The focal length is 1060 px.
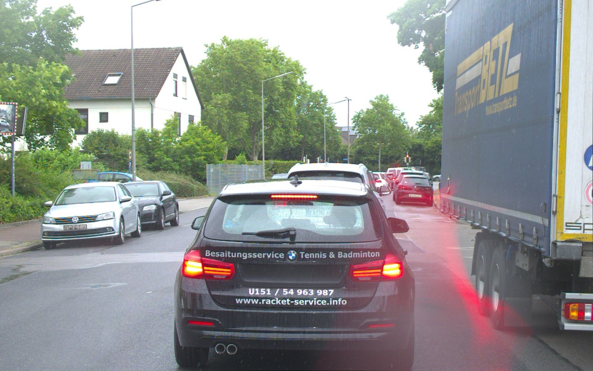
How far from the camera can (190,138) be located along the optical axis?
65.8m

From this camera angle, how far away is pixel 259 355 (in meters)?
7.00

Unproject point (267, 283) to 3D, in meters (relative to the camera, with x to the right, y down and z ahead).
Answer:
(-0.18, 0.67, 7.03)

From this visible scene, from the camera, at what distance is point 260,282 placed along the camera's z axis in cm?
671

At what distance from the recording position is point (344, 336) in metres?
6.94

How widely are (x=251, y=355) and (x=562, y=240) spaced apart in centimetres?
223

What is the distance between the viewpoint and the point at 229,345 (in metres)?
7.00

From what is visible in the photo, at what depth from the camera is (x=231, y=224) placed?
8.82 meters

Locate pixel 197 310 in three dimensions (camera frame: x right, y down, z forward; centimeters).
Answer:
(-64, 85, 703)

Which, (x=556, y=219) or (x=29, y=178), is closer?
(x=556, y=219)

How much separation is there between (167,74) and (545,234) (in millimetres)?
65214

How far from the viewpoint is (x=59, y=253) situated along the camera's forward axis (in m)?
20.6

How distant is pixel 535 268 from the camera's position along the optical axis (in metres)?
8.82

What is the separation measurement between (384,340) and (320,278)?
59 cm

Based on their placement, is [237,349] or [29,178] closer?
[237,349]

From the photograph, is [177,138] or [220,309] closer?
[220,309]

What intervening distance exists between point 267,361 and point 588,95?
2817mm

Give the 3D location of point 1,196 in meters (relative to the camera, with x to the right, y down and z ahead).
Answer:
(-8.32, 0.42, 30.07)

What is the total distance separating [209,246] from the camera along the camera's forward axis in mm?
7102

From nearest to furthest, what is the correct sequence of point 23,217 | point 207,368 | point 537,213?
point 207,368 → point 537,213 → point 23,217

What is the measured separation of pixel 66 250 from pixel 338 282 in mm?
15472

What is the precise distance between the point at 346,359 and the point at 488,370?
5.14 feet

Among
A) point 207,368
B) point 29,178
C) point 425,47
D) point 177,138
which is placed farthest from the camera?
point 177,138
